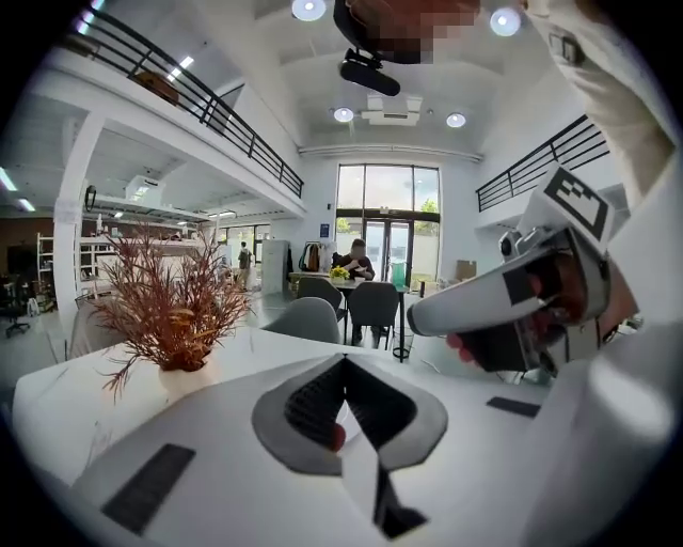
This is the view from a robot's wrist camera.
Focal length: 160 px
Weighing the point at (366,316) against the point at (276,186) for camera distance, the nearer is the point at (366,316).
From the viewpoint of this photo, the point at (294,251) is 18 ft away.
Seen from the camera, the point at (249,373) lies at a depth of 1 ft.
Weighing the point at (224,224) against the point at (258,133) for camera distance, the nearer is the point at (258,133).
